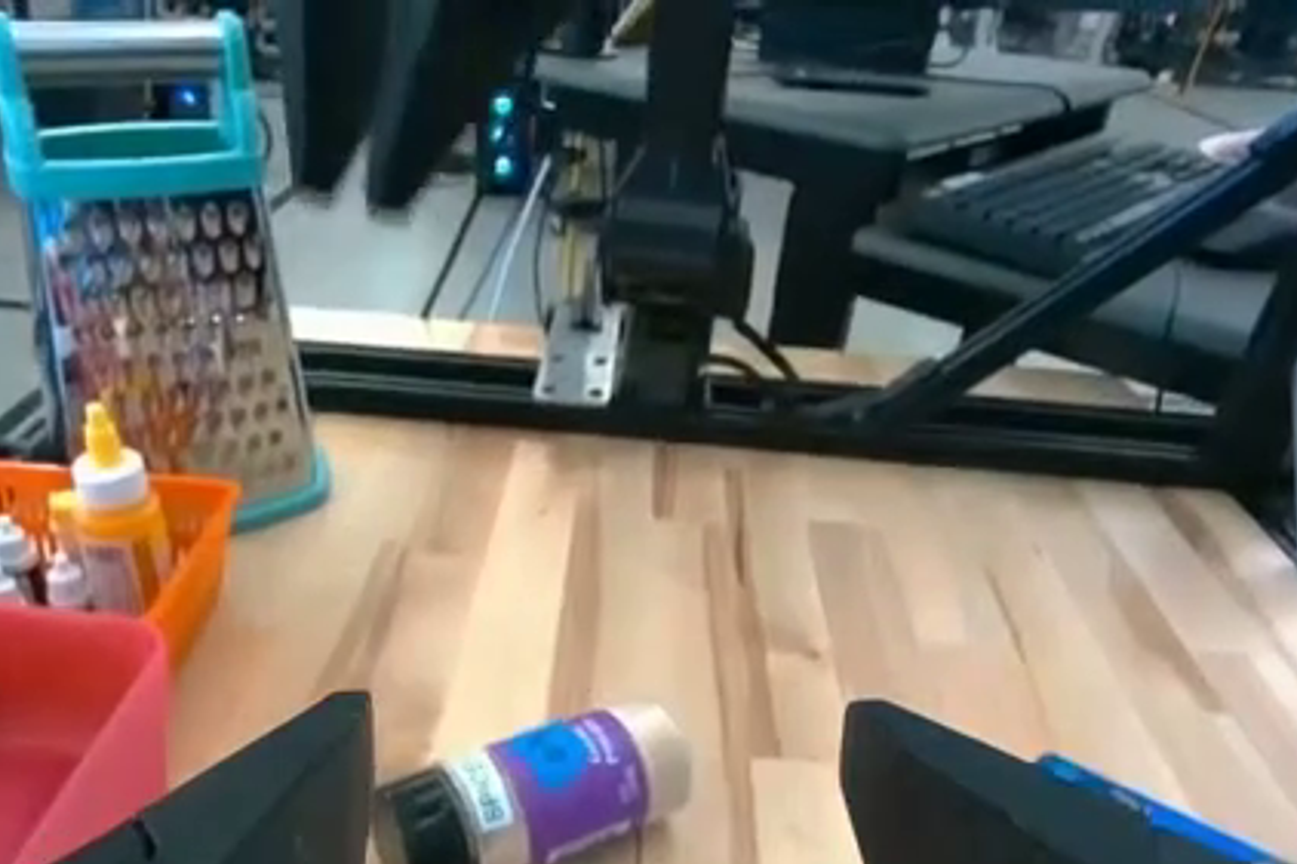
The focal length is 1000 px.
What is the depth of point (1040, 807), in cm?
7.8
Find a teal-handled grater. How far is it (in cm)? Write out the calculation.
Location: (161, 305)
Edges: (36, 286), (269, 242)
Size in the image = √((269 − 36)² + (286 − 242)²) = 237 px
Physical size ≈ 11.1 cm
Depth = focal length × physical size / size in the image = 1000 × 11.1 / 237 = 46.8 cm
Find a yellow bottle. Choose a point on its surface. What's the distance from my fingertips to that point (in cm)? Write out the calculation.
Where the fingertips would meet: at (614, 737), depth ≈ 11.0 cm
Yellow bottle: at (121, 518), depth ≈ 40.5 cm
Forward = object depth − fingertip depth = 40.5 − 11.0 = 29.5 cm
Right of the fingertips ≈ -17.4 cm
Down from the fingertips ≈ -3.7 cm
Total distance = √(forward² + right² + down²) = √(29.5² + (-17.4)² + (-3.7)²) = 34.4 cm
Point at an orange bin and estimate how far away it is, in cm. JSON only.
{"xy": [4, 487], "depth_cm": 48.5}
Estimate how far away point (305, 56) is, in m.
0.236
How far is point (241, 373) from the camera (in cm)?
51.8
